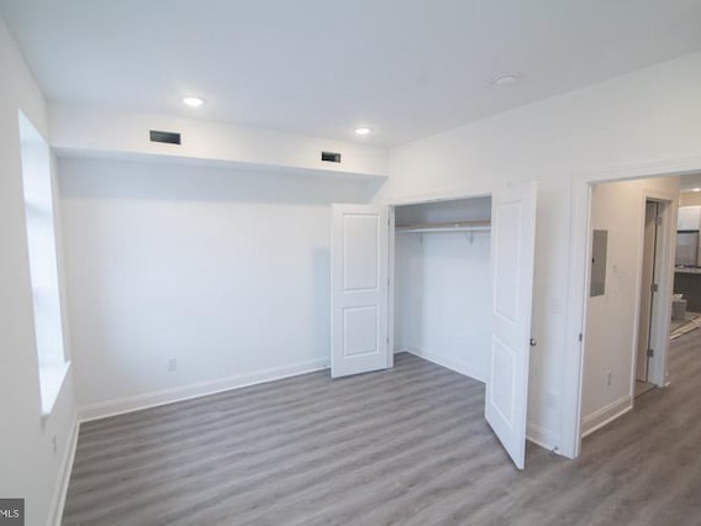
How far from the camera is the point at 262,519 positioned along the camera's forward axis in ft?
7.23

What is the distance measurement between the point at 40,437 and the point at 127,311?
5.70ft

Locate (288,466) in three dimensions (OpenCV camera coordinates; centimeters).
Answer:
(-46, 150, 272)

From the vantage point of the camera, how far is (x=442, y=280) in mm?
4796

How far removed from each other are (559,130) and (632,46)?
78cm

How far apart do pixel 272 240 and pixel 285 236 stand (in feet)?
0.59

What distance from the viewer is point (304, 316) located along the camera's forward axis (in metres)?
4.56

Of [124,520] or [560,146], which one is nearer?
[124,520]

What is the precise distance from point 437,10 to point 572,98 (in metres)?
1.61

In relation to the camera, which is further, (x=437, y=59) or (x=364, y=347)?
(x=364, y=347)

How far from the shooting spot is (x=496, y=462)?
9.28ft

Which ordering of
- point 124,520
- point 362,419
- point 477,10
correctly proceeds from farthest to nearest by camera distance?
point 362,419
point 124,520
point 477,10

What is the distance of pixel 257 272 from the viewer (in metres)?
4.19

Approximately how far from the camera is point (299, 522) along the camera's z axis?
219 cm

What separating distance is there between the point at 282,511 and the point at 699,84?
3.55 m

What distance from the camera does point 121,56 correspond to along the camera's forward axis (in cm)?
214

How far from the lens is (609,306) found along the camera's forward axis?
348cm

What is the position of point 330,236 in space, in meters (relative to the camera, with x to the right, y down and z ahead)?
(-0.26, -0.33, 4.64)

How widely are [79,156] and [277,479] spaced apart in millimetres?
3142

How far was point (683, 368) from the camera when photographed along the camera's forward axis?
4.84 meters

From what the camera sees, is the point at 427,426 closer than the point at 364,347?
Yes

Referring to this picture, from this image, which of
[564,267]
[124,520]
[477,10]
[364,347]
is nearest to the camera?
[477,10]

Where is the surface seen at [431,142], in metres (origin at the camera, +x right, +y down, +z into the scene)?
(0.87, -1.31, 4.07)
